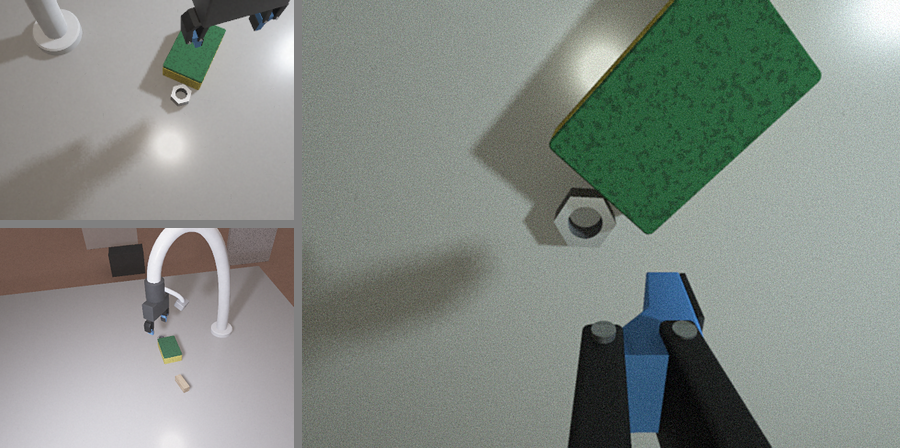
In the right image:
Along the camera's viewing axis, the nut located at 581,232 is 22.6 centimeters out.
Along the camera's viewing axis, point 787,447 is 33.2 centimeters out.
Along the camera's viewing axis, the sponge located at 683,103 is 16.9 centimeters out.
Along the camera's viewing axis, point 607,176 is 18.2 centimeters out.
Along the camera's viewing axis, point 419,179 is 21.8 centimeters out.
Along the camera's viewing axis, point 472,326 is 26.4 centimeters out.
